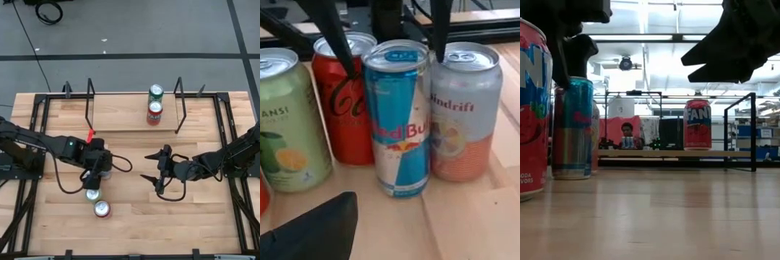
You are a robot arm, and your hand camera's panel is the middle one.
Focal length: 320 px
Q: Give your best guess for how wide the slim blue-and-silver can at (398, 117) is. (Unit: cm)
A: I'd put it at 4.7 cm.
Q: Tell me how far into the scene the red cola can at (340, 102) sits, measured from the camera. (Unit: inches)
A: Roughly 11.0 in.
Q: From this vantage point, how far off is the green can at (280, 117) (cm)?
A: 25.0 cm.
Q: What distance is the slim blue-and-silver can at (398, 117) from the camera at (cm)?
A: The depth is 24.6 cm.
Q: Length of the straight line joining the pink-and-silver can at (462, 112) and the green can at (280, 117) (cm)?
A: That's roughly 14.5 cm.
